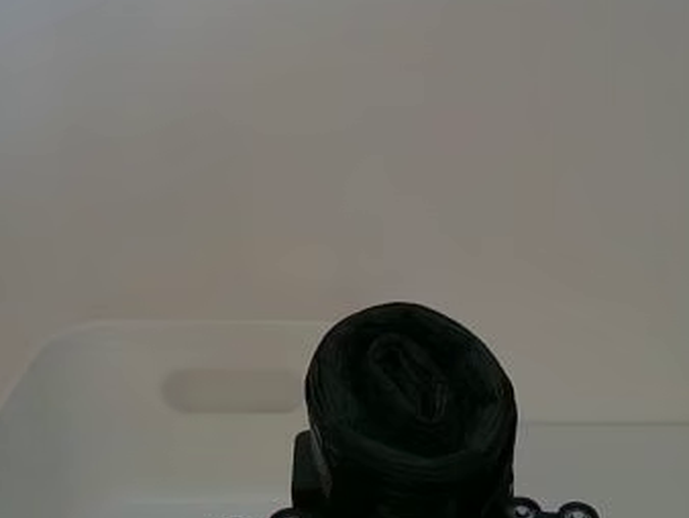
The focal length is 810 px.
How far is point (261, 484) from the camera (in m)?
0.461
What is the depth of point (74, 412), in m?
0.427
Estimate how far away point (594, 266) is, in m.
0.498
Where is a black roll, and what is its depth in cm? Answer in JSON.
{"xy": [408, 396], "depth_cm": 14.7}
